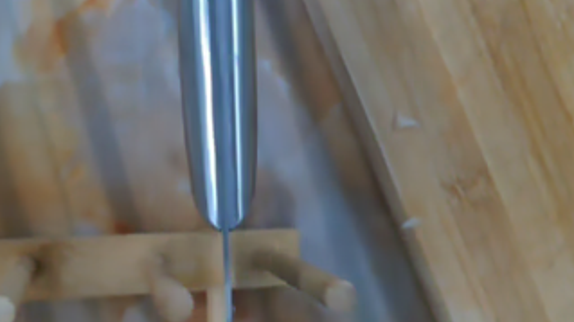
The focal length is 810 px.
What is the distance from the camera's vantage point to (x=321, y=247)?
0.326 meters

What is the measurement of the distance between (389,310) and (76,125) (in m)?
0.145

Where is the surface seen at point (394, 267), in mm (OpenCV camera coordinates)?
(43, 43, 333)

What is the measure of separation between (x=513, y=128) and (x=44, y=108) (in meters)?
0.183

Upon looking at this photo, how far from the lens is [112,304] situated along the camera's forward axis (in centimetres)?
30.6

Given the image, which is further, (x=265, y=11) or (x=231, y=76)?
(x=265, y=11)

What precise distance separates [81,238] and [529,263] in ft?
0.571

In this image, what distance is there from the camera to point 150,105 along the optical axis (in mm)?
312

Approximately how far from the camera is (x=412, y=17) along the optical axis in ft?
1.051

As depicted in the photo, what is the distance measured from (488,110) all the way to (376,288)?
8.4 centimetres

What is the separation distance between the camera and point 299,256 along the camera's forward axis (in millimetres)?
309

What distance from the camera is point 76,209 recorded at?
11.97 inches

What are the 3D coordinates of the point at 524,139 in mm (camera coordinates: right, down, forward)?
(94, -9, 329)

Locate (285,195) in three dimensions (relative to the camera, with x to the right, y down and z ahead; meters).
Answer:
(-0.001, 0.014, 0.323)

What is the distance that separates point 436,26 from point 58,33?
147 mm

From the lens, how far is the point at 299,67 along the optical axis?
326mm

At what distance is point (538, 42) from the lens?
33.2 centimetres

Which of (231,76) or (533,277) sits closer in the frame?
(231,76)

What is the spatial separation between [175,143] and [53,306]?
7.7 centimetres

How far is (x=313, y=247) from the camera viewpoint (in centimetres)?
32.6

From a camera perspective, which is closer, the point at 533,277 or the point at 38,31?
the point at 38,31

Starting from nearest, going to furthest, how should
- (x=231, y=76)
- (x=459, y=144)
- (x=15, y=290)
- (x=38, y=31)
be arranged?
(x=231, y=76) → (x=15, y=290) → (x=38, y=31) → (x=459, y=144)

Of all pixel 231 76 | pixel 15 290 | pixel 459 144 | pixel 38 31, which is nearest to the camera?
pixel 231 76
